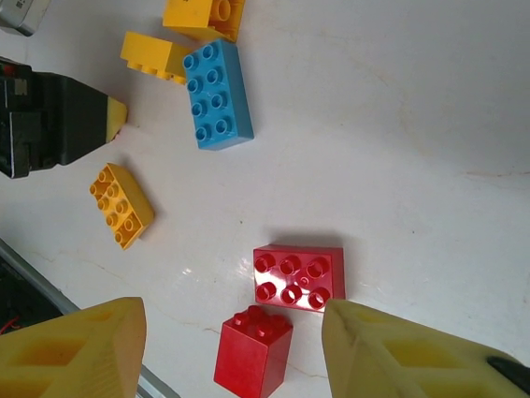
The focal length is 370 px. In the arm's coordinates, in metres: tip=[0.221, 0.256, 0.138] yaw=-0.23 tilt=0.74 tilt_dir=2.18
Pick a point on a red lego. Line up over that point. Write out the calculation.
Red lego: pixel (254, 338)
Spot straight below the gripper: (364, 247)
Offset right in the image ≈ -0.051 m
Offset up in the image ≈ -0.051 m
Image right, in the arm's axes = (cos(yaw), sin(yaw)) = (cos(-0.23), sin(-0.23)) = (0.974, -0.228)
Image up, in the arm's axes = (-sin(yaw), cos(yaw)) = (0.228, 0.974)
Move = offset right × image right + offset up × image up = -0.051 × (0.974, -0.228) + (-0.051) × (0.228, 0.974) = (-0.061, -0.038) m
New position = tip + move = (0.221, 0.256) + (-0.061, -0.038) = (0.160, 0.218) m
Length of the move = √((-0.061)² + (-0.038)²) = 0.072 m
Lined up to begin with (within 0.02 m)? 0.072 ≥ 0.02, so no
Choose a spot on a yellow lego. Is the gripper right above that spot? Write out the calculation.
Yellow lego: pixel (205, 4)
Spot straight below the gripper: (364, 247)
Offset right in the image ≈ -0.083 m
Offset up in the image ≈ 0.141 m
Image right, in the arm's axes = (cos(yaw), sin(yaw)) = (cos(-0.23), sin(-0.23)) = (0.974, -0.228)
Image up, in the arm's axes = (-sin(yaw), cos(yaw)) = (0.228, 0.974)
Move = offset right × image right + offset up × image up = -0.083 × (0.974, -0.228) + 0.141 × (0.228, 0.974) = (-0.049, 0.156) m
New position = tip + move = (0.221, 0.256) + (-0.049, 0.156) = (0.172, 0.412) m
Length of the move = √((-0.049)² + 0.156²) = 0.164 m
Lined up (within 0.02 m)? 0.164 ≥ 0.02, so no
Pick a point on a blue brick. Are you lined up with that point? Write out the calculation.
Blue brick: pixel (213, 67)
Spot straight below the gripper: (364, 247)
Offset right in the image ≈ -0.085 m
Offset up in the image ≈ 0.106 m
Image right, in the arm's axes = (cos(yaw), sin(yaw)) = (cos(-0.23), sin(-0.23)) = (0.974, -0.228)
Image up, in the arm's axes = (-sin(yaw), cos(yaw)) = (0.228, 0.974)
Move = offset right × image right + offset up × image up = -0.085 × (0.974, -0.228) + 0.106 × (0.228, 0.974) = (-0.059, 0.123) m
New position = tip + move = (0.221, 0.256) + (-0.059, 0.123) = (0.162, 0.379) m
Length of the move = √((-0.059)² + 0.123²) = 0.136 m
Lined up (within 0.02 m)? 0.136 ≥ 0.02, so no
